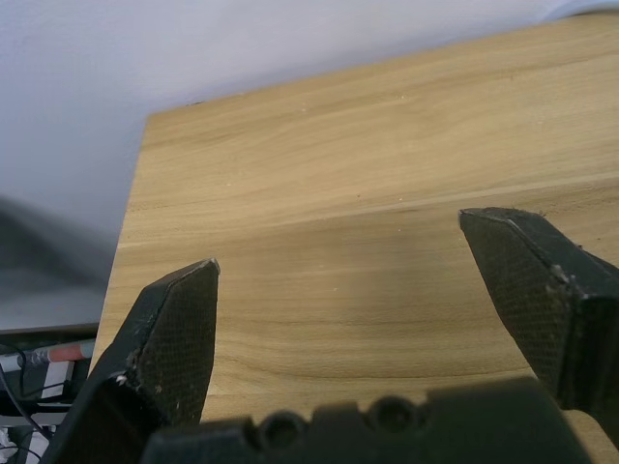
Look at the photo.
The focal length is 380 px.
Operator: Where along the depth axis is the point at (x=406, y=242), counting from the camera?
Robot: 19.3 cm.
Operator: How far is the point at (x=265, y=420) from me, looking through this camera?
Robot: 5.7 cm.
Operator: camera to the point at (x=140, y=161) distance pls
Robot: 27.8 cm.
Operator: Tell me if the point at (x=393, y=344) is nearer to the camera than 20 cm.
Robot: Yes.
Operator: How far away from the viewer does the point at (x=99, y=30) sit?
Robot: 24.4 cm.
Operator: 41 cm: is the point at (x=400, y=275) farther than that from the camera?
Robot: No.
